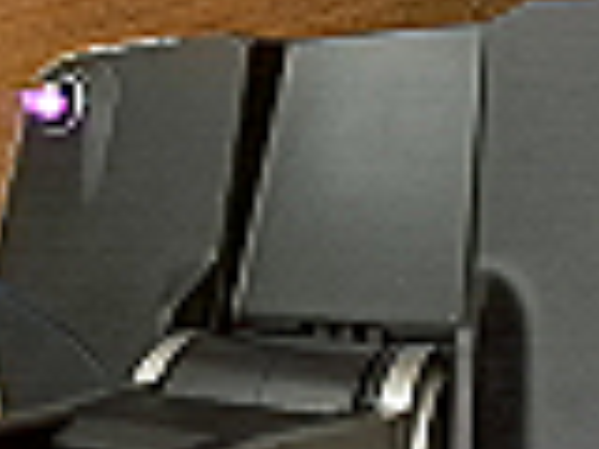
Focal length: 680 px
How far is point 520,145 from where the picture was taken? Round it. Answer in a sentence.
The range from the camera to point 520,145 is 42 centimetres.

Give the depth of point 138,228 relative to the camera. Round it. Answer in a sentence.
Looking through the camera, point 138,228 is about 55 centimetres away.

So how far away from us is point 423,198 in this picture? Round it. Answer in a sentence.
The estimated depth of point 423,198 from the camera is 47 centimetres.

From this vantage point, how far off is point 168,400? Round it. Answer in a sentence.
The camera is separated from point 168,400 by 35 centimetres.

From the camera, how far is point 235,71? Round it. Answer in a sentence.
The z-distance from the camera to point 235,71 is 54 centimetres.

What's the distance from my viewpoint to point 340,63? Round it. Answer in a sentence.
The range from the camera to point 340,63 is 54 centimetres.

